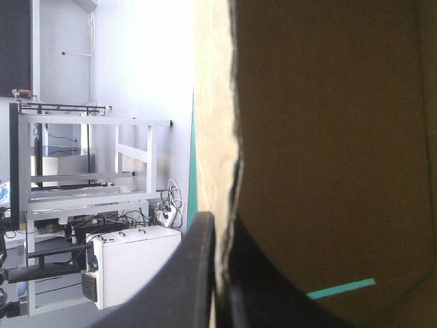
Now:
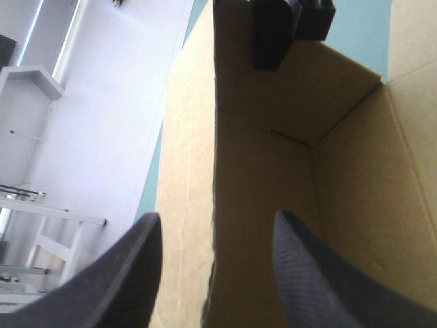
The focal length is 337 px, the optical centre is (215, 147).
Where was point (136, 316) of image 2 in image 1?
on the gripper
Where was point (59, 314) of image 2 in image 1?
on the gripper
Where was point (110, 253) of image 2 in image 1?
on the gripper
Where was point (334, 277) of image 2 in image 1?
on the gripper
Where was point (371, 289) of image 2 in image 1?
on the gripper
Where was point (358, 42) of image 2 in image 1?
out of view
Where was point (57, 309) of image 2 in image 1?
on the gripper
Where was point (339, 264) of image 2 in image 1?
on the gripper
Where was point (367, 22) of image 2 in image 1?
out of view
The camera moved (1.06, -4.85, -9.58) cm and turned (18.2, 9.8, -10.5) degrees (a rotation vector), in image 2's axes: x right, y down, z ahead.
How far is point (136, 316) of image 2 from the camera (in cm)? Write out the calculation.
Match in image 1: it moves with the camera, so can't triangulate
Depth by eye ≈ 8.8 cm
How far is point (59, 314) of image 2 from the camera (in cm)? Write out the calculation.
Match in image 1: it moves with the camera, so can't triangulate
Depth by eye ≈ 6.2 cm
